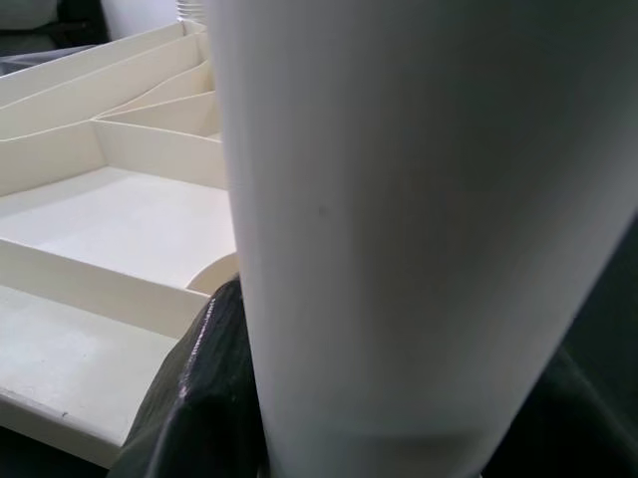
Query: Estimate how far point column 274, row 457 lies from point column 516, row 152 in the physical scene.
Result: 5.5 centimeters
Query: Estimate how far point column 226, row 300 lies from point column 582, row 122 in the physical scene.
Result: 5.5 centimeters
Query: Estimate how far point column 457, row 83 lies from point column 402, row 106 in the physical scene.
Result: 0.6 centimeters
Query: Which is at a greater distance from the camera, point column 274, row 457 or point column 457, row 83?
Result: Point column 274, row 457
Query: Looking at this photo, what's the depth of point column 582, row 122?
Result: 4.3 centimeters
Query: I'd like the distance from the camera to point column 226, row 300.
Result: 6.7 centimeters
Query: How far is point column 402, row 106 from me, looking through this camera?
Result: 4.2 centimeters
